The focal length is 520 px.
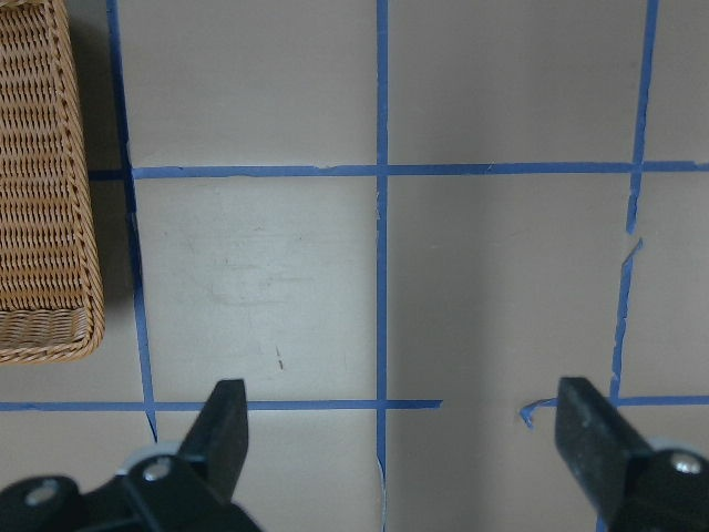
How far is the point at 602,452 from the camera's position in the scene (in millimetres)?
116

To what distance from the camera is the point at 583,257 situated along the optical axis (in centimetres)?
50.3

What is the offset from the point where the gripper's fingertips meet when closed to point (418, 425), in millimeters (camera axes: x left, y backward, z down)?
(-46, -382, 129)

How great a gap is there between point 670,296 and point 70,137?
0.567 meters

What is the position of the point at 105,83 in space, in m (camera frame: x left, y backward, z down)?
(0.234, -0.470, -0.164)

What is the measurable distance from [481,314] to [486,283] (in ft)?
0.105

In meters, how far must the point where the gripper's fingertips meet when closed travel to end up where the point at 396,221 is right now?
0.347

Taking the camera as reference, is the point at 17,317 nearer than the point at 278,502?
Yes

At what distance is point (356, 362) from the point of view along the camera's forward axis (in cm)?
52.7

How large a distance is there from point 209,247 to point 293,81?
175 millimetres

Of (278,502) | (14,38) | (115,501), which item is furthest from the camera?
(278,502)

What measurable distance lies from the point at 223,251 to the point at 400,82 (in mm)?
230

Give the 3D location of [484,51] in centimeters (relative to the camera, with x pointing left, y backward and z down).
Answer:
(-10.8, -46.3, -19.0)

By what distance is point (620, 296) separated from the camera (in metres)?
0.512

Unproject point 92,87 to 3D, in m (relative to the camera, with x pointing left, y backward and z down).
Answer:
(0.247, -0.470, -0.161)

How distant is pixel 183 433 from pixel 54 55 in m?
0.373

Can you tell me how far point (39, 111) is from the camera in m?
0.463

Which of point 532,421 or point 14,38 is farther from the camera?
point 532,421

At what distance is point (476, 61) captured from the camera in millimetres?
465

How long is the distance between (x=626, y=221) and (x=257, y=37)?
383 millimetres

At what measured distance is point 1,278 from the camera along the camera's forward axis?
0.496m

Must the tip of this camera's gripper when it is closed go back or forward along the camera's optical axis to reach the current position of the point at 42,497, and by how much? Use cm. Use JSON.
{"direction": "back", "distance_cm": 6.8}

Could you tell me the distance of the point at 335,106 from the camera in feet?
1.554

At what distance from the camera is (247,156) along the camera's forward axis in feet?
1.586

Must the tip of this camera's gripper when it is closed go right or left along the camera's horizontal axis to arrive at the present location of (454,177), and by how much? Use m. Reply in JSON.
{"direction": "right", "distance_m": 0.074}

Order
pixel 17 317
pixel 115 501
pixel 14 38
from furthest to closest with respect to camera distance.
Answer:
pixel 17 317
pixel 14 38
pixel 115 501

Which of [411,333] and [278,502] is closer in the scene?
[411,333]
